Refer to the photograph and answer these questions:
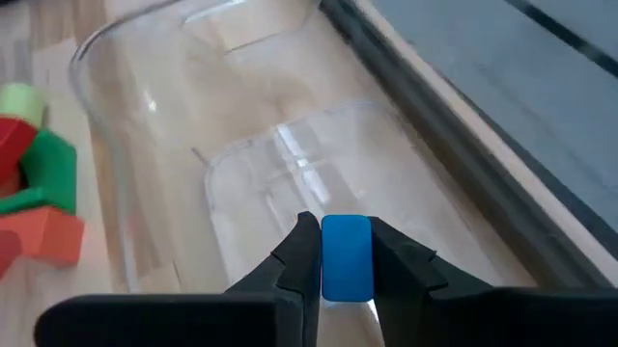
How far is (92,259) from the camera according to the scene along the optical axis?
20.5 cm

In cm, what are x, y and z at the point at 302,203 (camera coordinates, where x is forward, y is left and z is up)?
(20.9, 0.8, -1.8)

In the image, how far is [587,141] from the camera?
21.3 centimetres

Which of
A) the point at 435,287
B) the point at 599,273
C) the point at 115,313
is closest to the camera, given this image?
the point at 115,313

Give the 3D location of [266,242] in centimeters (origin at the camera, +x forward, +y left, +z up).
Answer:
(19.9, 3.1, -4.2)

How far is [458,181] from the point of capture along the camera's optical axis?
0.205m

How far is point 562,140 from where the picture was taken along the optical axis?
0.706 ft

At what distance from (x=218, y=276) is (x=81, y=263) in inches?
3.74

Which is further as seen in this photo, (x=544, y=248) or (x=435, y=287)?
(x=544, y=248)

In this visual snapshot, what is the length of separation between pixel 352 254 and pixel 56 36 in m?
0.391

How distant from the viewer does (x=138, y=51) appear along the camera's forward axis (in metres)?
0.295

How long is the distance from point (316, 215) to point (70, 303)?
172mm

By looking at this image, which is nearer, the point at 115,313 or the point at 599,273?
the point at 115,313

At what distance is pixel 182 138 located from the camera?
0.243 m

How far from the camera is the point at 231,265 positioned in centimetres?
19.5

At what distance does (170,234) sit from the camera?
0.208m

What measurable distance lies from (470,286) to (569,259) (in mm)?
151

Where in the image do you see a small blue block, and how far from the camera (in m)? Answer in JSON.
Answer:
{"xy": [346, 256], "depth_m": 0.092}
